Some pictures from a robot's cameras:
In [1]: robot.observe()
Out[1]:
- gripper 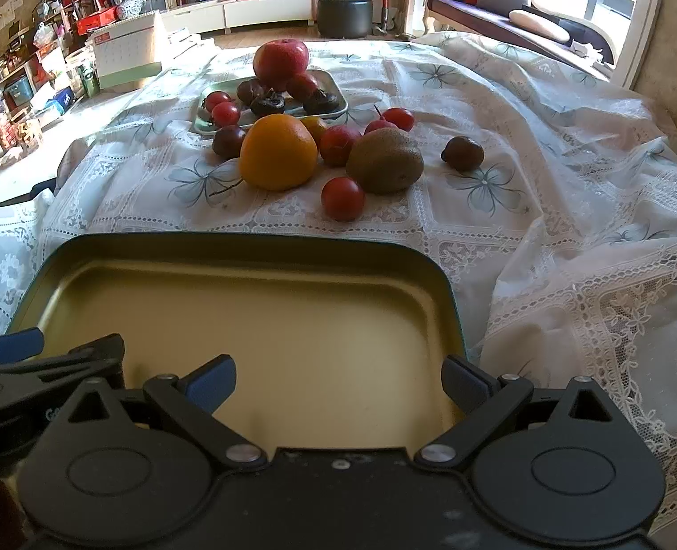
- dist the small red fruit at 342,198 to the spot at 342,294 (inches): 2.9
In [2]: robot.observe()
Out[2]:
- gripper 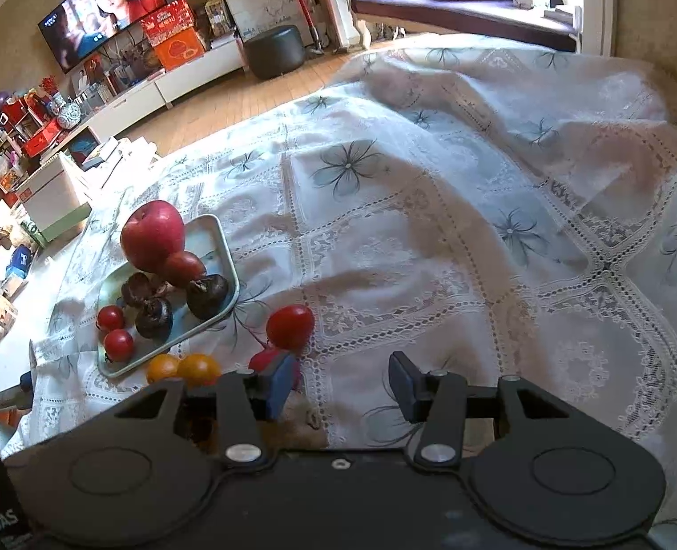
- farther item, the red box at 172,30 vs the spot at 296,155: red box at 172,30
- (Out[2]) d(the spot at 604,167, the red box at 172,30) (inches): 106.8
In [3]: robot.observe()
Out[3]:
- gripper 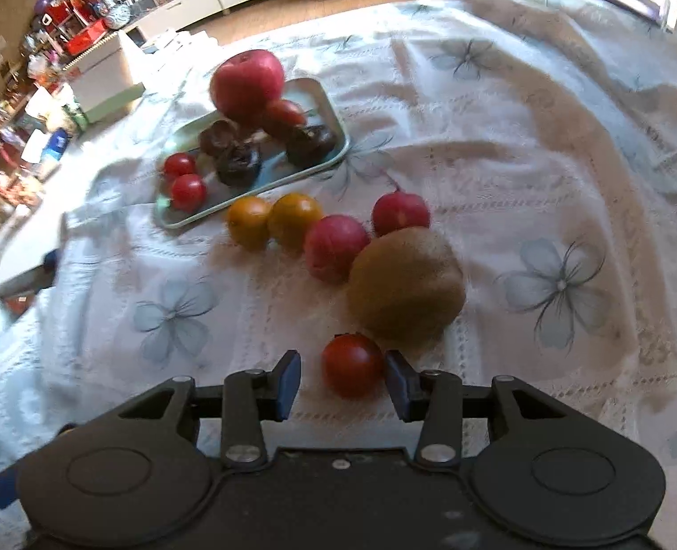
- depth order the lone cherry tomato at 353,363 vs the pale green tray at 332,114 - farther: pale green tray
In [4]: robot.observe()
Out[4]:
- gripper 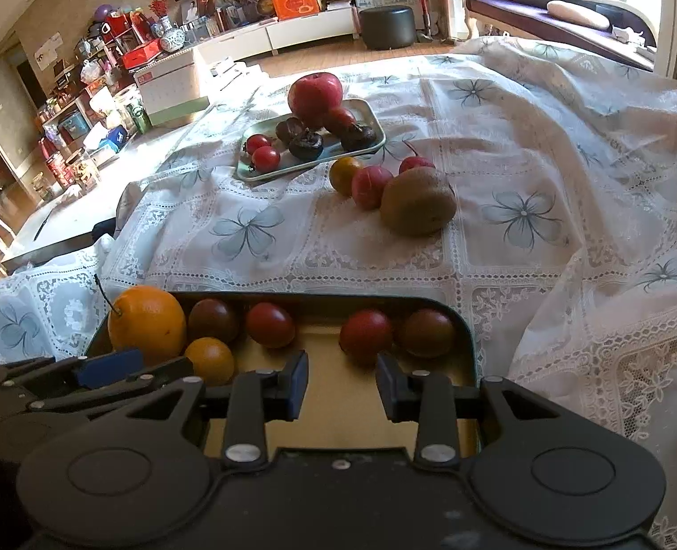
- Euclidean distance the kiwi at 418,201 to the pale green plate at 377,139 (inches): 6.4
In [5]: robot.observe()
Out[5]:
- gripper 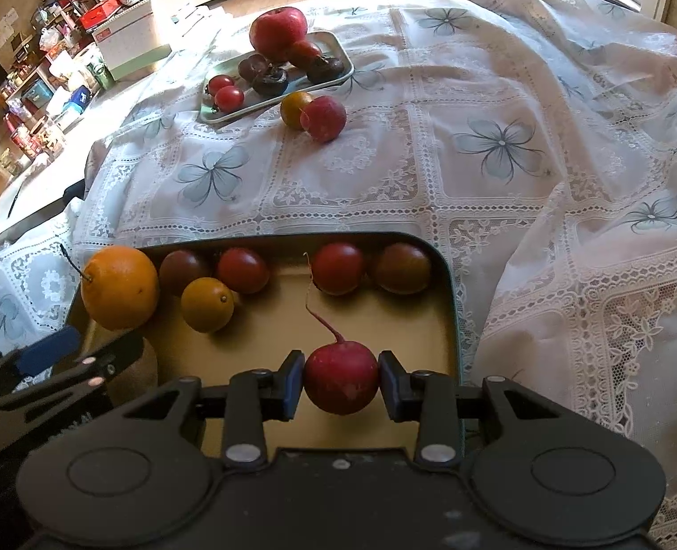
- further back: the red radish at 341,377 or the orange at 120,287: orange
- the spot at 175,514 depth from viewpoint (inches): 1.4
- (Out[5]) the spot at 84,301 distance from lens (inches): 7.6
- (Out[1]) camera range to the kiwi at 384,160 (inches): 9.8
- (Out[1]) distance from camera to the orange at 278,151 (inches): 10.0
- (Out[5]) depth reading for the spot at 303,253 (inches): 8.9
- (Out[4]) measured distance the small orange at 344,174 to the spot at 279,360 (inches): 7.2
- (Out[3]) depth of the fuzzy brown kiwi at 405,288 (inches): 6.1
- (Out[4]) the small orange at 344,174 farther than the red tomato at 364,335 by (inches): 4.0
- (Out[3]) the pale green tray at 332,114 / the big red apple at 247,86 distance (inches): 3.2
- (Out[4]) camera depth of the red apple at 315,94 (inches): 14.9
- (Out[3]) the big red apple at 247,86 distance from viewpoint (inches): 9.9
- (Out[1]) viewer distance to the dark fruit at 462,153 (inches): 10.9
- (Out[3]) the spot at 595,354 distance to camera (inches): 5.6
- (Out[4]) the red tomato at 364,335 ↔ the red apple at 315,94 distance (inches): 12.6
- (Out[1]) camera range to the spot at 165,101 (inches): 16.0
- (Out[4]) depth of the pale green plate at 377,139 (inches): 14.7
